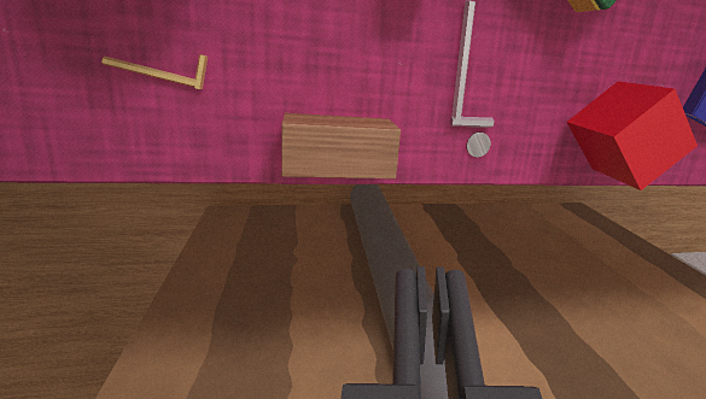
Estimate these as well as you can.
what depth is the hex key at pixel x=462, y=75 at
approx. 24.4 cm
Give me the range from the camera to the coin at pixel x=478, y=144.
approx. 26.7 cm
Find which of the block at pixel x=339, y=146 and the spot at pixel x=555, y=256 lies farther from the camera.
the spot at pixel x=555, y=256
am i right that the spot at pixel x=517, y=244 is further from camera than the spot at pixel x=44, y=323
no
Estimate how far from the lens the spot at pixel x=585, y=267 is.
approx. 82.0 cm
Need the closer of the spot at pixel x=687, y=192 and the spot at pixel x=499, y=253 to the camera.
the spot at pixel x=499, y=253
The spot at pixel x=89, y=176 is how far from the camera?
approx. 25.2 cm
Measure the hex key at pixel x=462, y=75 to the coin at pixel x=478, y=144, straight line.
approx. 5.1 cm
